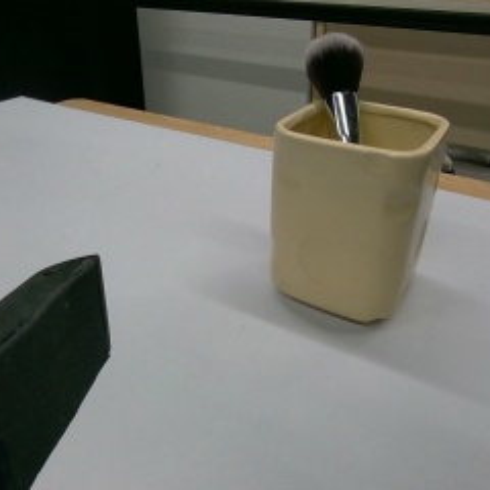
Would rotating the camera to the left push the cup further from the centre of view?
yes
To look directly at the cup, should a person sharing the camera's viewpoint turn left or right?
right
